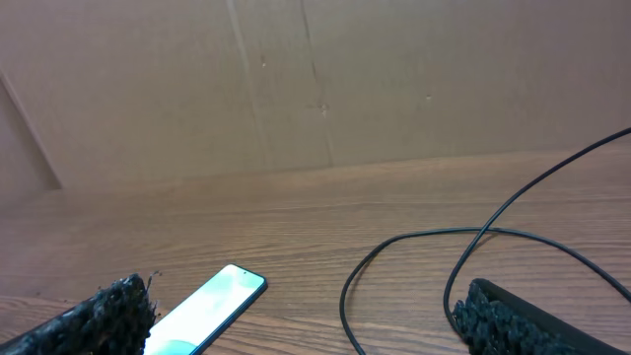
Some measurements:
<question>Quick one: gripper-relative move to the phone at (x=187, y=330), all three components?
A: left 131 mm, down 213 mm, forward 161 mm
B: right 131 mm, up 213 mm, forward 161 mm
C: right 131 mm, down 213 mm, forward 161 mm
D: left 131 mm, up 213 mm, forward 161 mm</question>
<answer>A</answer>
